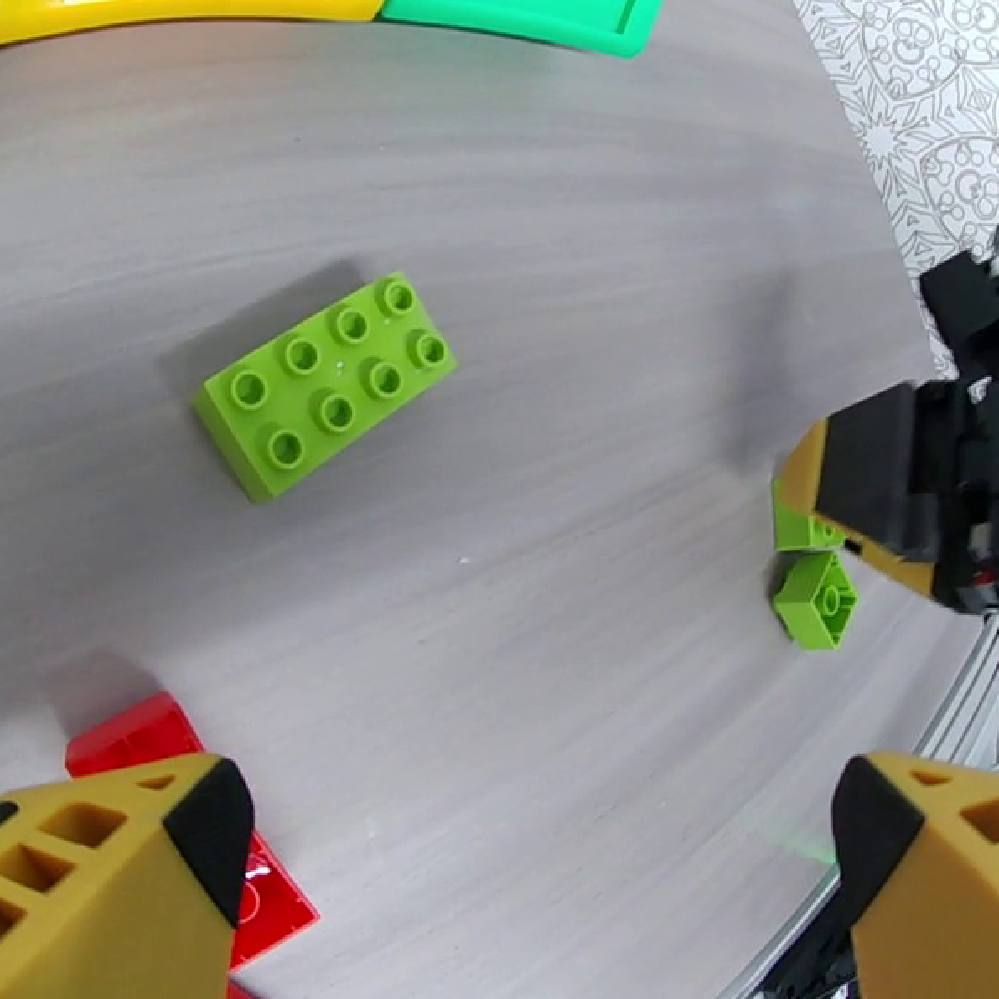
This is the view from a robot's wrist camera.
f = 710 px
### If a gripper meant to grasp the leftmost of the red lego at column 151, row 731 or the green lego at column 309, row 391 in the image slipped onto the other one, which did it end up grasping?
the green lego

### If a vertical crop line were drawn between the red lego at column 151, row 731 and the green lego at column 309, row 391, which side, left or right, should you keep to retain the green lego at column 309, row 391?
right

